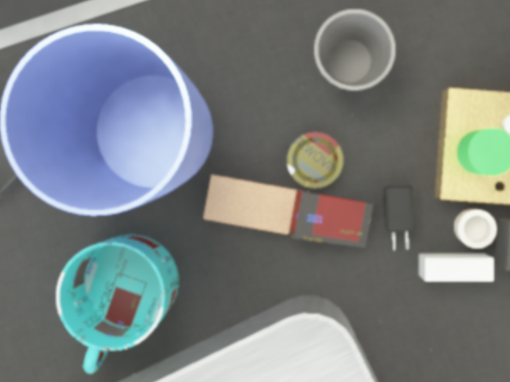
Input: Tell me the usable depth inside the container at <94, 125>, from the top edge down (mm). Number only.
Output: 219
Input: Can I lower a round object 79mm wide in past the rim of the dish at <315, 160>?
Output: No.
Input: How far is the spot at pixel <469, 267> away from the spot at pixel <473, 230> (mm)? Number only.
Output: 47
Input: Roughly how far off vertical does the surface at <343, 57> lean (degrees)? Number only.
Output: 90
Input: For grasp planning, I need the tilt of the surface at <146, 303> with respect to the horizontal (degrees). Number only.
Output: 0
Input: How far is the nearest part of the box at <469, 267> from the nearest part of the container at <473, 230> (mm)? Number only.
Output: 9
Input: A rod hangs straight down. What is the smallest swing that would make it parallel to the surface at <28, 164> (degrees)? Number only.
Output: 1
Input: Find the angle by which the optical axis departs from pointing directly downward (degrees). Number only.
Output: 4
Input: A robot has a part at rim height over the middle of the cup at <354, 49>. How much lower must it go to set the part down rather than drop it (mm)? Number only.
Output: 81
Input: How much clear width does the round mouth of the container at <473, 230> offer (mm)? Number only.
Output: 27
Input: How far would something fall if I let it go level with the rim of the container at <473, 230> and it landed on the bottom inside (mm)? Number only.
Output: 19
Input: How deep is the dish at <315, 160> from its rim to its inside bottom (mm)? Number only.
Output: 8
